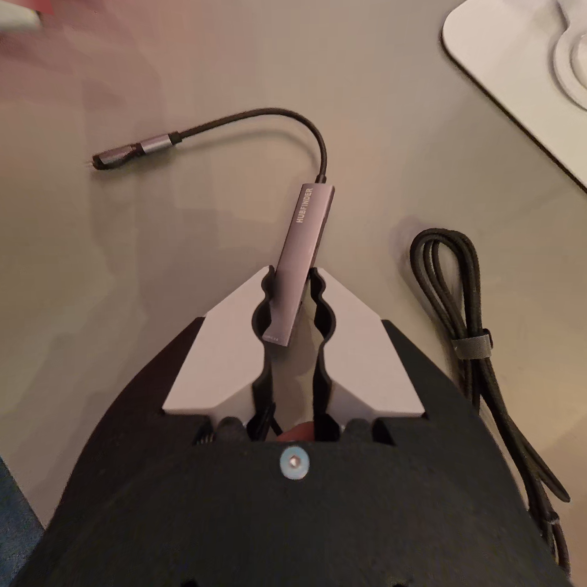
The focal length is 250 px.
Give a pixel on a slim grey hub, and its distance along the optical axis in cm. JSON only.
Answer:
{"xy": [303, 254], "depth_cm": 15.6}

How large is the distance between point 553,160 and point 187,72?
28.3 cm

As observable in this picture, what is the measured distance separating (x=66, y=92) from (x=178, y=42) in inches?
3.48

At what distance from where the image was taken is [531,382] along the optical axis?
0.16m

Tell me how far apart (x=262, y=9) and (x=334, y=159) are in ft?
0.45

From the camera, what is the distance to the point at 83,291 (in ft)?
0.52

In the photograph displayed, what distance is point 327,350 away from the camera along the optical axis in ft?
0.26

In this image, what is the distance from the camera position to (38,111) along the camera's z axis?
6.80 inches

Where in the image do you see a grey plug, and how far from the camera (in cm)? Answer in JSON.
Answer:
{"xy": [127, 152], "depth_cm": 16.2}

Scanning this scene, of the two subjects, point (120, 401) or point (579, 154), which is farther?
point (579, 154)

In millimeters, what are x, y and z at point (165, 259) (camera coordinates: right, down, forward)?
(-85, -23, 163)

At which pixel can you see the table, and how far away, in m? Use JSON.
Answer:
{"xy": [159, 286], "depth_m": 0.161}

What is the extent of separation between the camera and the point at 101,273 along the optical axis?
160 mm

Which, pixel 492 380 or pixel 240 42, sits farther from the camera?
pixel 240 42

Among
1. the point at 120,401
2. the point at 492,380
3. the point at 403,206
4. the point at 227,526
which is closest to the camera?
the point at 227,526

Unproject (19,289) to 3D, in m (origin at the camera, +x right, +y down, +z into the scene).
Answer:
(-0.173, -0.002, 0.156)

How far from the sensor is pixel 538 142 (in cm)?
18.9

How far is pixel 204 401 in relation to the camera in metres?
0.07

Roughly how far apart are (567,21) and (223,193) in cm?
30.7

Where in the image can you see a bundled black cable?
[457, 304]

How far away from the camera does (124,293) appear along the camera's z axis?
0.521 ft
